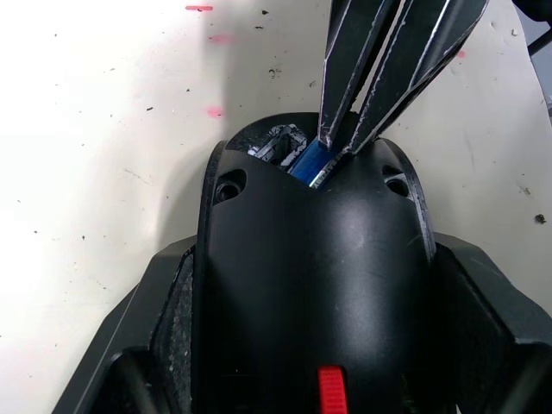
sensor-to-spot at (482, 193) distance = 0.115 m
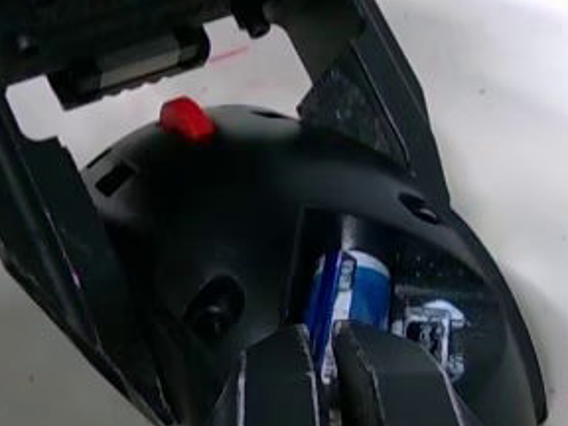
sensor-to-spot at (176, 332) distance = 0.118 m
